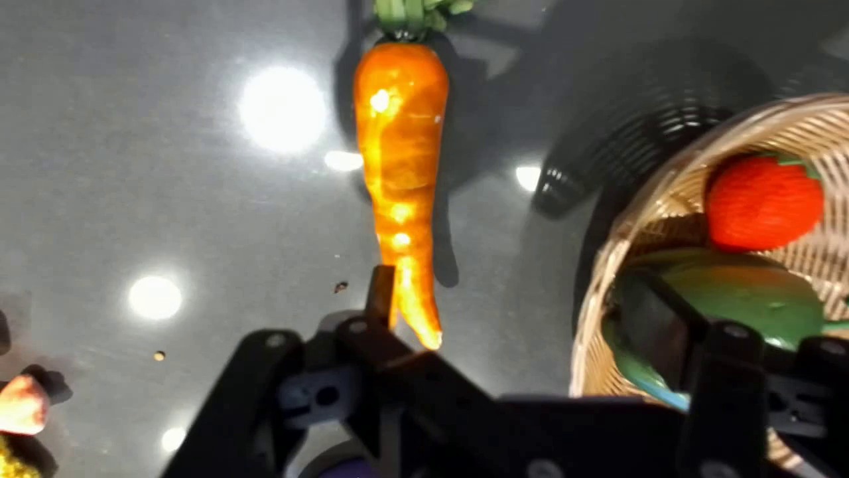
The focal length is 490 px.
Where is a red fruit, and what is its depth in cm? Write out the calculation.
Position in the image: (763, 203)
Endpoints: (764, 155), (764, 250)
Size in the image = 250 − 155 = 95 px
Real size ≈ 4.4 cm
Distance = focal length × real size ÷ size in the image = 490 × 4.4 ÷ 95 = 22.7 cm
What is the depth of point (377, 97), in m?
0.196
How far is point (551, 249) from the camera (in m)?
0.281
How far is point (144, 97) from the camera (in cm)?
23.3
